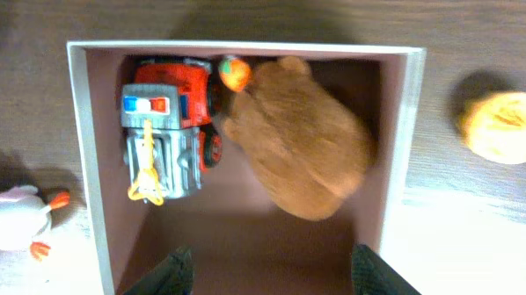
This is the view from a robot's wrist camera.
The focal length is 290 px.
One person says the brown plush animal is left of the yellow toy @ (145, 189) in the camera view; another says right. Which word did the correct person use: left or right?
Answer:
right
If a pointer moved straight across the picture from right to left, would it pass the yellow toy before the brown plush animal?
Answer:
no
